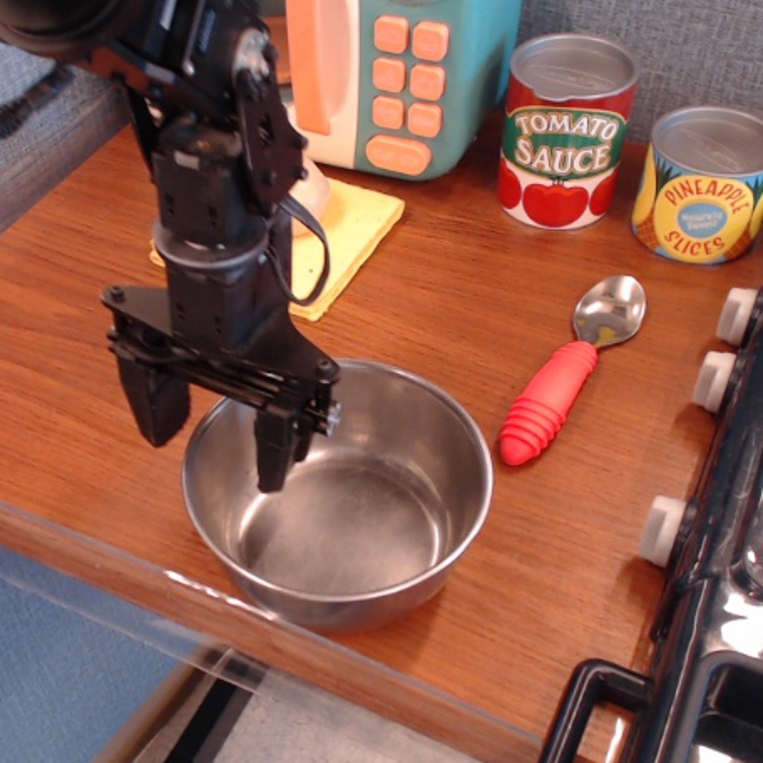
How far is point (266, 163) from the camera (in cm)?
33.1
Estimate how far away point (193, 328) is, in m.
0.375
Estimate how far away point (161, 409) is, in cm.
42.3
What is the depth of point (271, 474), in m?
0.402
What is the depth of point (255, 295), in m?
0.374
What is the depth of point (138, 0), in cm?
23.4
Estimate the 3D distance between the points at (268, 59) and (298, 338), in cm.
10.9
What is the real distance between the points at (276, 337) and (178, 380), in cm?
6.5
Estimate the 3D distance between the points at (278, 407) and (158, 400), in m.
0.067
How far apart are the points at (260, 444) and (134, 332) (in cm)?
6.7
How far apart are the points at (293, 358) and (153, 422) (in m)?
0.080
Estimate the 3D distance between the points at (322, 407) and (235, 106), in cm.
11.9
